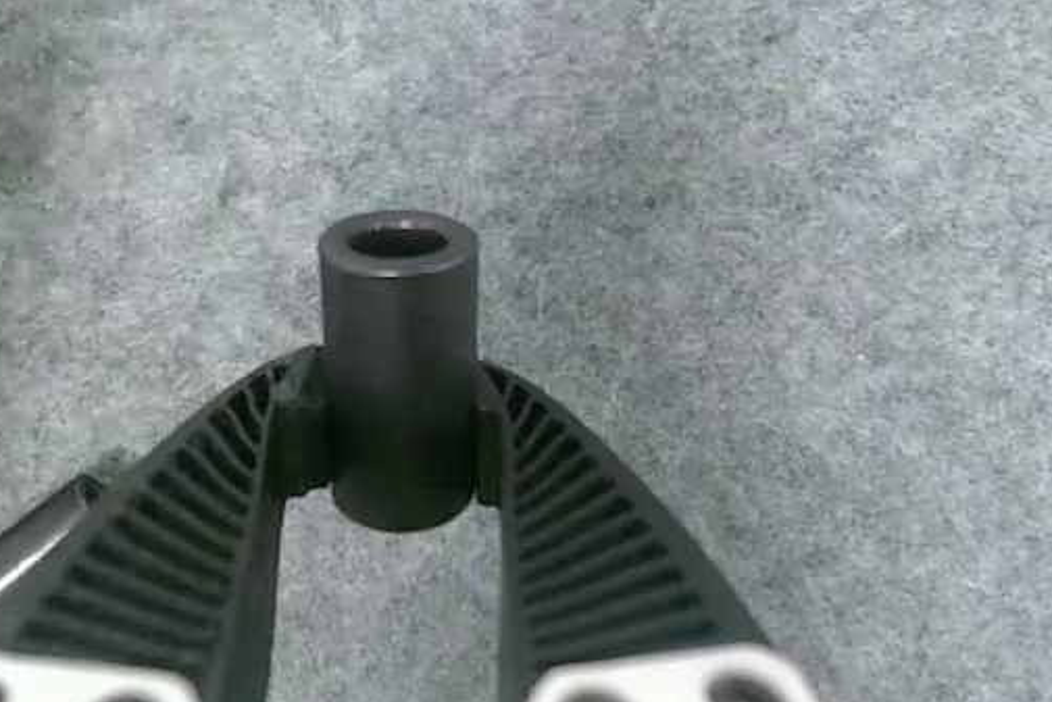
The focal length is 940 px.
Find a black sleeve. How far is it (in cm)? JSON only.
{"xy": [398, 313], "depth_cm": 11.0}
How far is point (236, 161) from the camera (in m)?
0.250
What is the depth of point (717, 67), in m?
0.246
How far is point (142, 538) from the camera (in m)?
0.092
